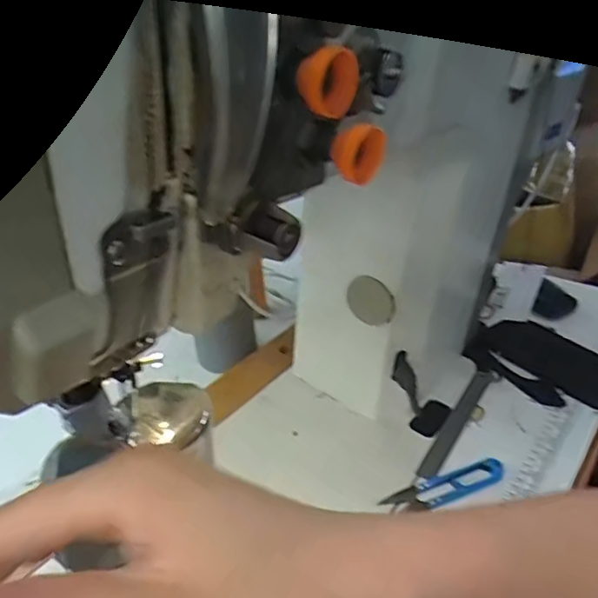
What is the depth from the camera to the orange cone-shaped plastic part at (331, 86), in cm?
19.5
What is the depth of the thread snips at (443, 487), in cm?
48.2
